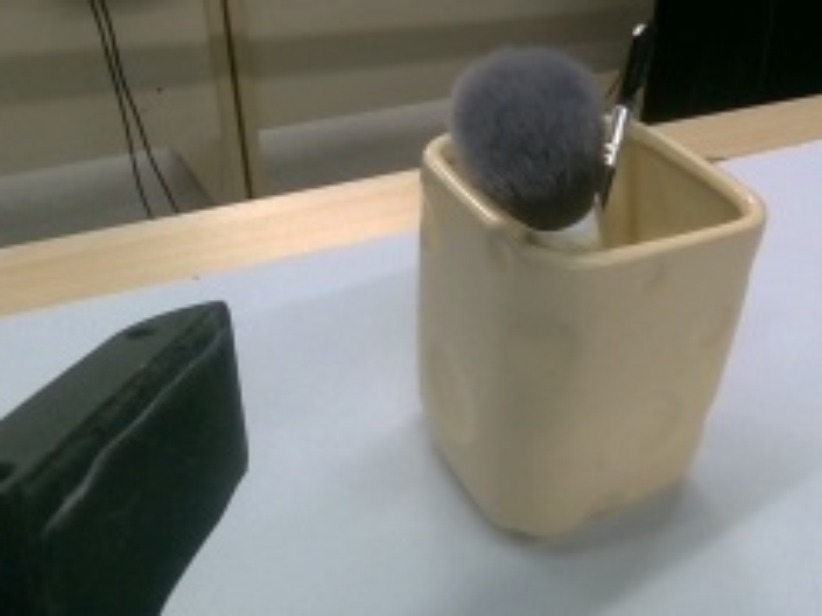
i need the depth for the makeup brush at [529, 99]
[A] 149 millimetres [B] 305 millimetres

A

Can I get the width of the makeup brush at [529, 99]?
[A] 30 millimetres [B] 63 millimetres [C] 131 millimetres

A

